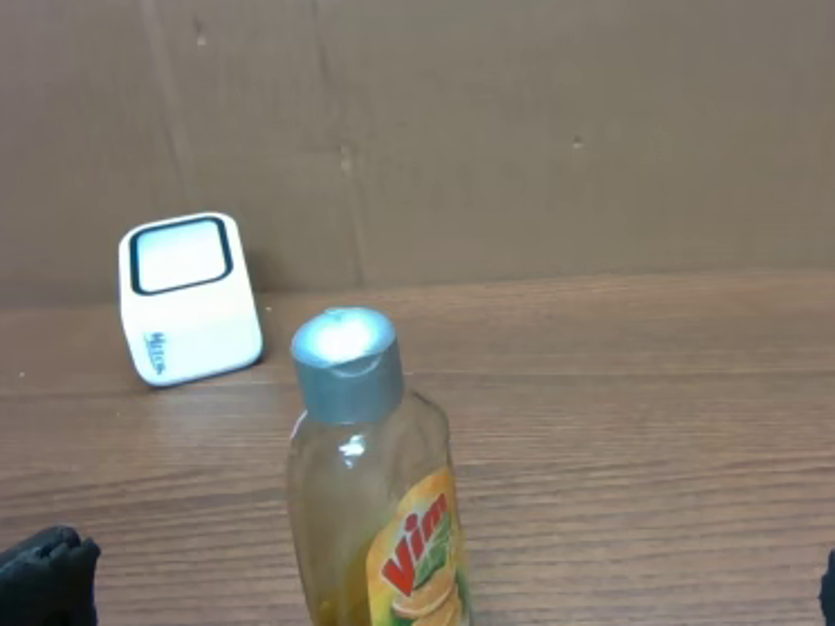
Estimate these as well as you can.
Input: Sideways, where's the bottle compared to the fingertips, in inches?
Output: left: 1.2 inches
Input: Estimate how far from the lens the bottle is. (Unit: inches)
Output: approximately 8.7 inches
